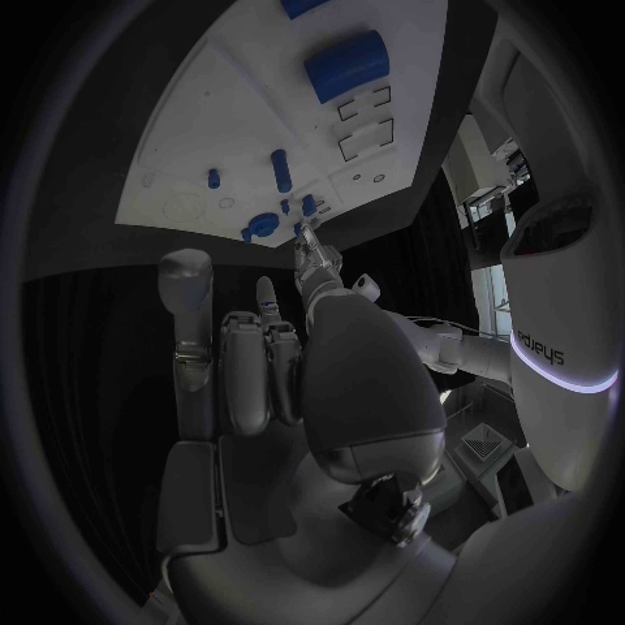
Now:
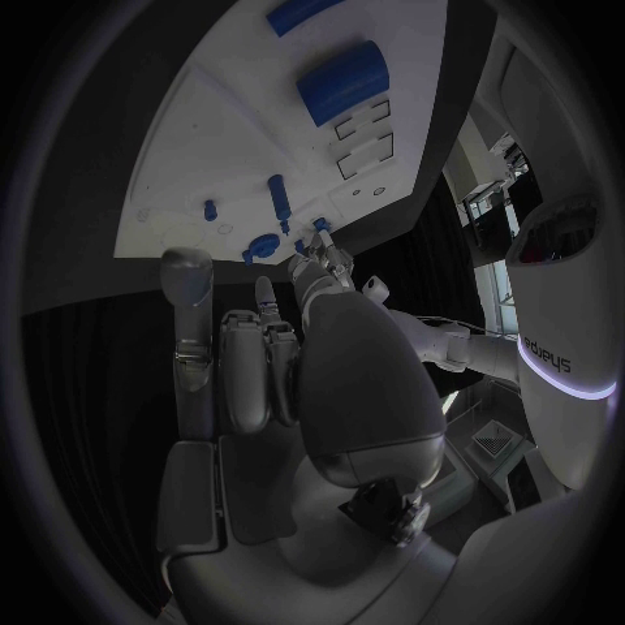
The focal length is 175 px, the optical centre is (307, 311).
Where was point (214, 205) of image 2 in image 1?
[217, 174]
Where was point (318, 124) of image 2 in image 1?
[322, 101]
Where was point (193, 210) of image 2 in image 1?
[197, 178]
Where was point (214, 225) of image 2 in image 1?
[216, 198]
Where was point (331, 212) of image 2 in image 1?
[331, 196]
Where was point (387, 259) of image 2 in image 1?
[385, 254]
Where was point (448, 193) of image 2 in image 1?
[448, 192]
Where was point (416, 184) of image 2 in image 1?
[415, 175]
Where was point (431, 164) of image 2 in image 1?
[431, 157]
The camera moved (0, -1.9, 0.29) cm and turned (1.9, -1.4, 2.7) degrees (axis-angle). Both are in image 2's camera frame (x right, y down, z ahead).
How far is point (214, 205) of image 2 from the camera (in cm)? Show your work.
Same point in image 1: (217, 174)
Lens distortion: too large to triangulate
Depth by eye ≈ 15.3 cm
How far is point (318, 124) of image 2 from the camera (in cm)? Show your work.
Same point in image 1: (322, 101)
Lens distortion: too large to triangulate
Depth by eye ≈ 9.7 cm
